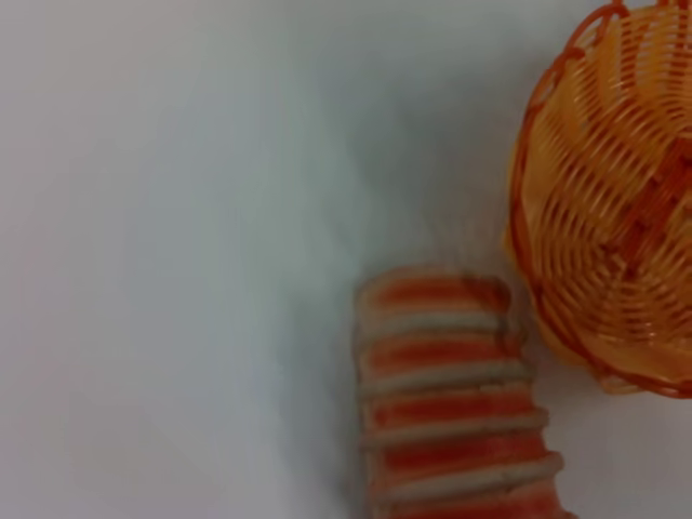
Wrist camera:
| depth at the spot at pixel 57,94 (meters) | 0.251 |
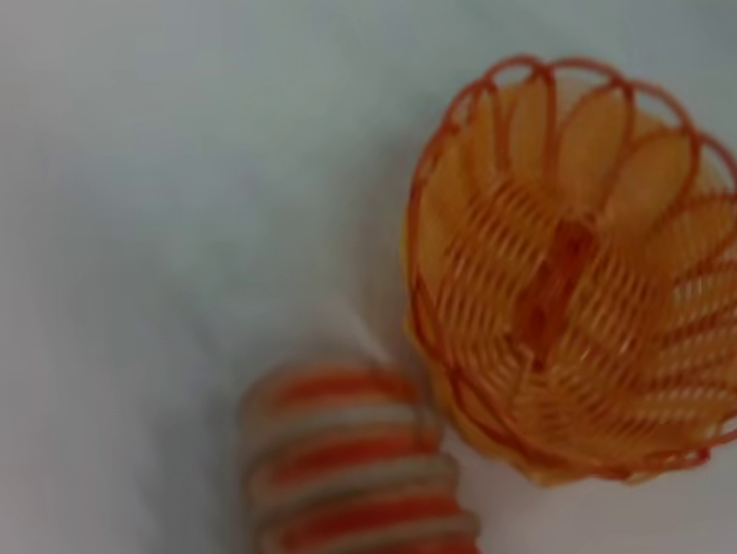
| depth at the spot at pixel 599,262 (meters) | 0.369 |
